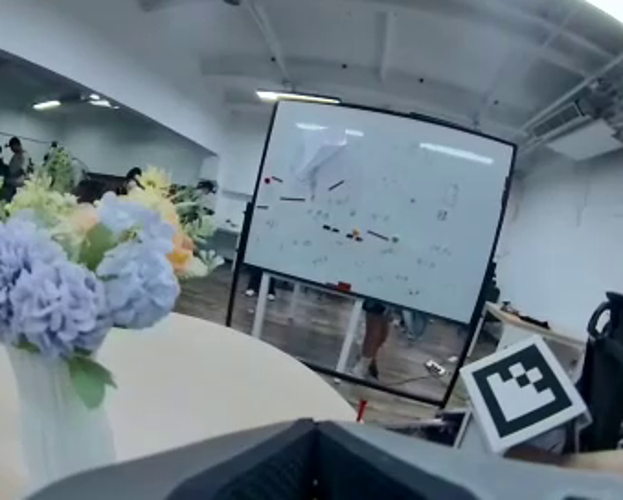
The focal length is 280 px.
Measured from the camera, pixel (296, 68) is 366.8 cm away.
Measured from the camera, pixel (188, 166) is 417.2 cm away.
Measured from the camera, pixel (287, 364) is 68.6 cm away.
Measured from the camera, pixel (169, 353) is 59.4 cm away.
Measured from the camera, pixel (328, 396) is 57.3 cm away.
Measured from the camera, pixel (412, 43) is 265.9 cm away.
